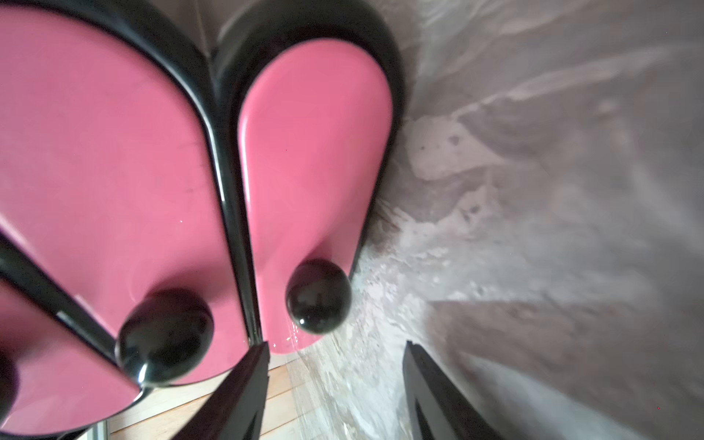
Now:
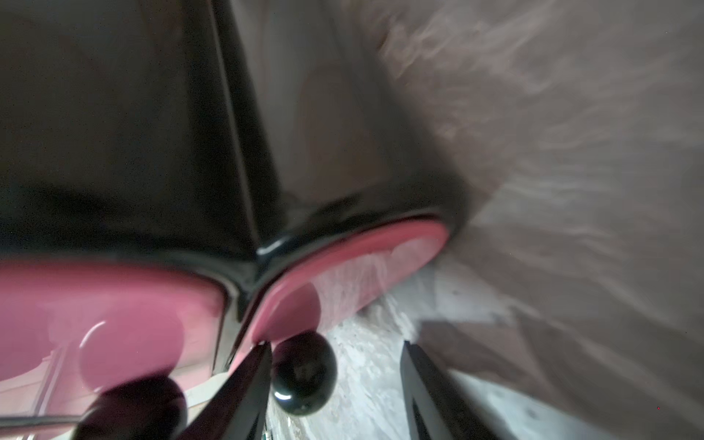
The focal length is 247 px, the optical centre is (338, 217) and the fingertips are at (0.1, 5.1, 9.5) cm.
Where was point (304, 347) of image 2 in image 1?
[311, 269]
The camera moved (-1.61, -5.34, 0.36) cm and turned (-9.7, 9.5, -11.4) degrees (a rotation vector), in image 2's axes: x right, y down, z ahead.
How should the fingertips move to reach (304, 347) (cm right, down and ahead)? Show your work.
Match in image 1: (311, 269)
Lens distortion: small
Without the rotation = (311, 269) rotated by (9.7, -9.5, 11.4) degrees = (264, 217)
Shift in y = 217 - 347 = -130 px
Pixels from centre = 217 - 217 = 0 px
Depth = (focal length × move down - pixels from centre × move ahead) / shift = (247 × (-5.34) - 0 × 0.36) / (-130) = (-1318.98 - 0) / (-130) = -1318.98 / (-130) = 10.1 cm
Right of the camera ≈ -1.4 cm
Down from the camera ≈ 5.0 cm
Offset = (right, down, depth) - fingertips = (-1.4, 5.0, 10.1) - (0.1, 5.1, 9.5) = (-1.5, -0.1, 0.6) cm
Between the fingers? maybe
